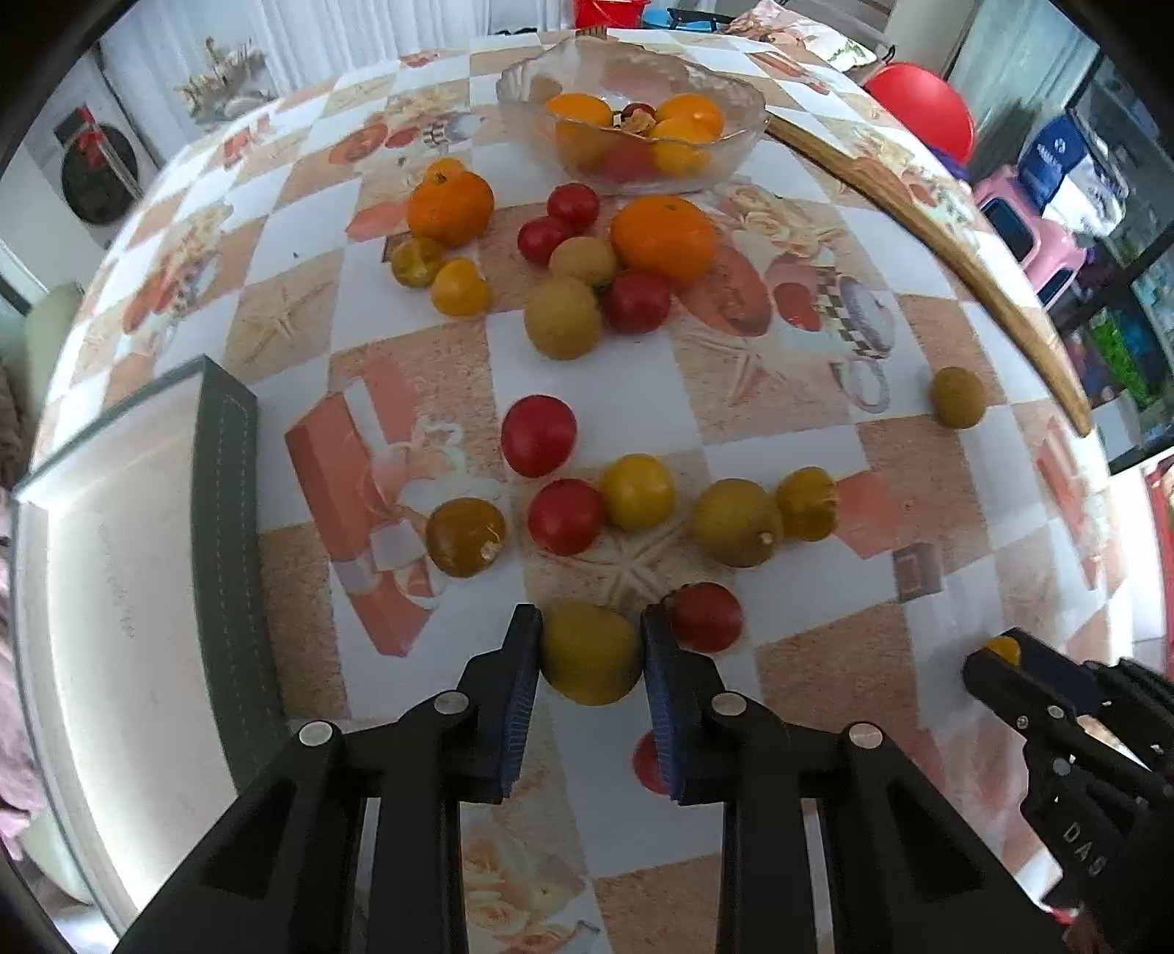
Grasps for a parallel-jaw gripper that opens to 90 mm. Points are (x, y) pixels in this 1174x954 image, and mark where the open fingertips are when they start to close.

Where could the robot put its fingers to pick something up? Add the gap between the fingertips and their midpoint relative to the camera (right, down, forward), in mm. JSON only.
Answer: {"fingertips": [[441, 351], [485, 257]], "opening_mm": 47, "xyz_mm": [-47, -75, 152]}

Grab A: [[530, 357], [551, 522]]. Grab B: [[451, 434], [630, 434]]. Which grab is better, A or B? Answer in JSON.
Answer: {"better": "B", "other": "blocked"}

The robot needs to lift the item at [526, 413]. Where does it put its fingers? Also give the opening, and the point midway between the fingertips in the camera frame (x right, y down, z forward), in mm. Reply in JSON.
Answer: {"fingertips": [[484, 450], [591, 426]], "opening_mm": 34, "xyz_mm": [-16, -20, 139]}

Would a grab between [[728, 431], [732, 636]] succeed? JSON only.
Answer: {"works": true}

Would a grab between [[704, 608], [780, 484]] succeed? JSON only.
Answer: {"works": true}

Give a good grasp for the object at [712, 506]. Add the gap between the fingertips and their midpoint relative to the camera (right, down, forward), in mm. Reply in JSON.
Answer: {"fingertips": [[720, 620], [726, 443]], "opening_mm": 55, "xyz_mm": [40, 8, 133]}

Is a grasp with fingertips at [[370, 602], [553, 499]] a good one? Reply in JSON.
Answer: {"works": false, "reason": "blocked"}

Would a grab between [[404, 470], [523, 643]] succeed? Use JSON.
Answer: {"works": true}

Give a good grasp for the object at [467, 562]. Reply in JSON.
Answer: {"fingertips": [[443, 444], [517, 647]]}

